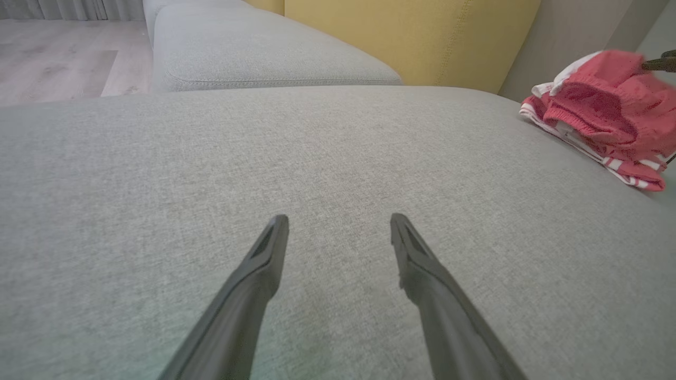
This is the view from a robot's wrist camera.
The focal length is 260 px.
(1) The back cushion at pixel (412, 37) is it farther from camera than the spot at pixel (121, 212)?
Solution: Yes.
(2) What's the camera depth reading for the spot at pixel (516, 51)? In mm, please.
Solution: Approximately 698 mm.
(3) How far does the camera sit from the spot at pixel (145, 64)? In mm, please.
Solution: Approximately 1457 mm.
(4) Compare the depth of the spot at pixel (125, 228) and the spot at pixel (59, 96); which is closer to the camera?
Solution: The spot at pixel (125, 228).
